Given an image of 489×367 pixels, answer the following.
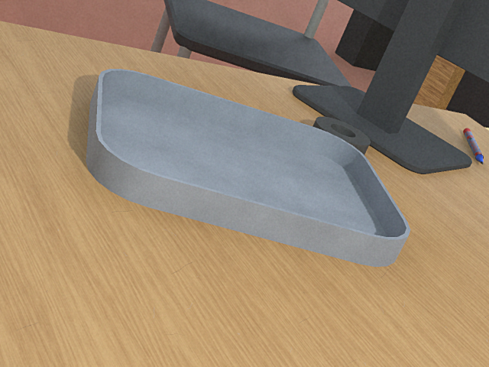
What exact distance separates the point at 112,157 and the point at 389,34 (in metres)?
3.813

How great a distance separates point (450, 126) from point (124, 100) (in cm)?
60.9

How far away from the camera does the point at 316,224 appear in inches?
26.57

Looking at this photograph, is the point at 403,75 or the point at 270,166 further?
the point at 403,75

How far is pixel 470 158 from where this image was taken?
1092 millimetres

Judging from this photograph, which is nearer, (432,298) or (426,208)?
(432,298)

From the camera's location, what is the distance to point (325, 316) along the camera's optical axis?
598 millimetres

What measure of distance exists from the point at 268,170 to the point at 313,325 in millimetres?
250

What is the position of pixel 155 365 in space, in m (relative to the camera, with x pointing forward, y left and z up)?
(0.476, 0.052, -0.105)

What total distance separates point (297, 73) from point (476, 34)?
34.32 inches

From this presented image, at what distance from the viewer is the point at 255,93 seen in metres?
1.022

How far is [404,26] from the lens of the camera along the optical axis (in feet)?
3.359

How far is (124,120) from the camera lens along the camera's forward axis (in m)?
0.777

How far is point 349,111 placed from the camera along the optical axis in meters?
1.074

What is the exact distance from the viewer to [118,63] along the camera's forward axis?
36.45 inches

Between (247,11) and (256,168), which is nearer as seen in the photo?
(256,168)

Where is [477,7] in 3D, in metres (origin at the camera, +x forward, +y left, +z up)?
(0.989, -0.282, 0.213)
